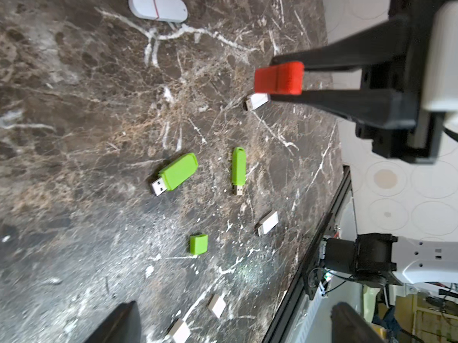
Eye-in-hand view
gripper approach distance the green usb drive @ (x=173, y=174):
5.7 inches
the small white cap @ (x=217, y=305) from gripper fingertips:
8.2 inches
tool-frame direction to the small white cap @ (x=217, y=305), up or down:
down
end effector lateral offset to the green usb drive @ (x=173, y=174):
2.1 inches left
